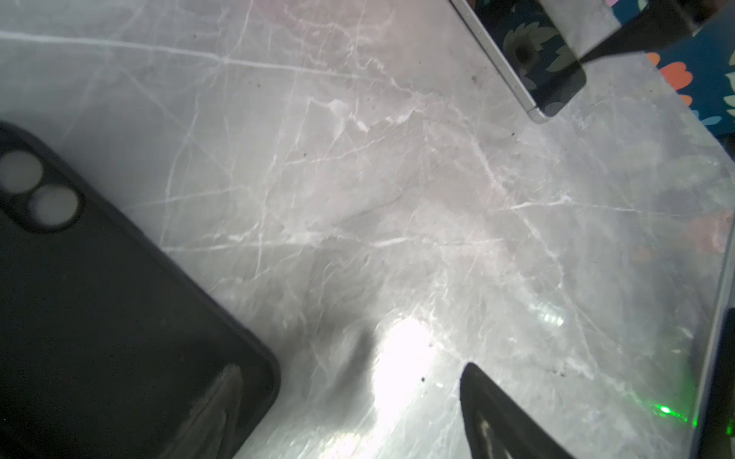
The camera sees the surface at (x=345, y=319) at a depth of 13.0 cm.
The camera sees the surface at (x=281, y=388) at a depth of 11.7 cm.
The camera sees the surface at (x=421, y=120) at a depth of 16.4 cm.
